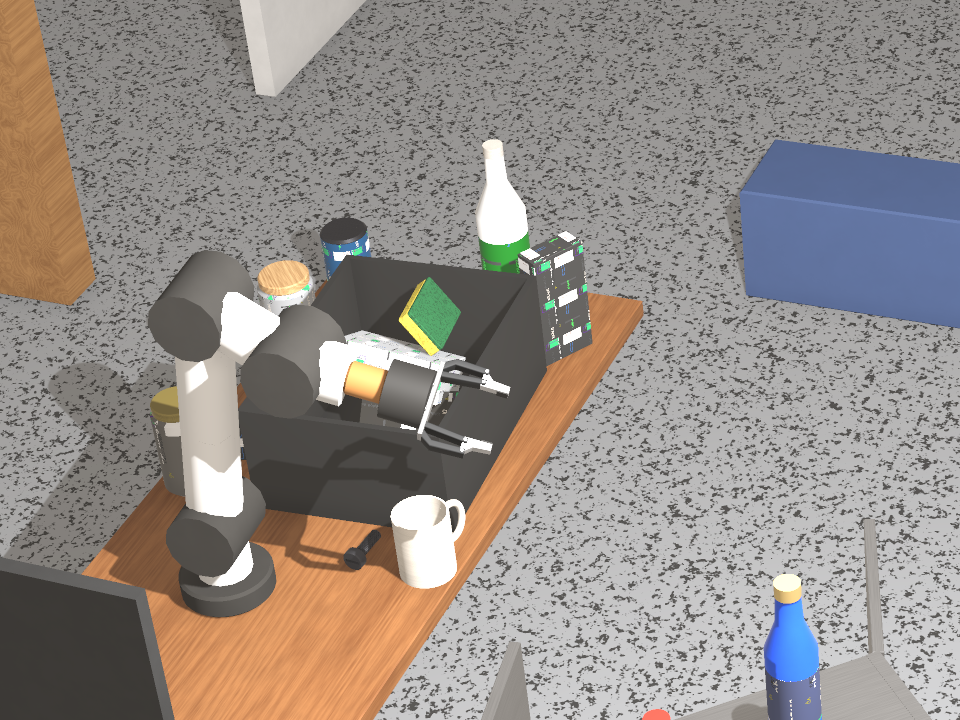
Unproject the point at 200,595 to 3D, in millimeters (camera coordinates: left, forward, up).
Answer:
(375, 3784, -316)

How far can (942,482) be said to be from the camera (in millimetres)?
4876

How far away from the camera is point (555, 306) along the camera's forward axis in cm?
415.1

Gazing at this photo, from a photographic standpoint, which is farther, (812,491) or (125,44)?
(125,44)

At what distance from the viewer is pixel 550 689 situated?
4547 millimetres

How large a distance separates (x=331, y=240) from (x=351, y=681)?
0.911 m

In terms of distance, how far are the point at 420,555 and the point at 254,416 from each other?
31.8 cm

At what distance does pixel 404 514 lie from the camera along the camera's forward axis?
381.2 centimetres

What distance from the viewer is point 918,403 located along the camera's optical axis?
5069 mm

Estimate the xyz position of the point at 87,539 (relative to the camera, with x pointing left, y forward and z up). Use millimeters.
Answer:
(697, 5004, -319)

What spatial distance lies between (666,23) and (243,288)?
294.0 cm

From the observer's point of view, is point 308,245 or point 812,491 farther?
point 308,245

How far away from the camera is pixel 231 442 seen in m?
3.667

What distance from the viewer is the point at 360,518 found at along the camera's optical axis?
154.65 inches

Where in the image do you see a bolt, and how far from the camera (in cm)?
[359, 553], 383.3 cm

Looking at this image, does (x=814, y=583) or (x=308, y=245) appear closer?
(x=814, y=583)

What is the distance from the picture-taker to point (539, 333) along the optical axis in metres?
4.133

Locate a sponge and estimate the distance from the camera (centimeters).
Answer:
(429, 316), 402.8 centimeters

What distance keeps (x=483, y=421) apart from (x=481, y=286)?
260mm
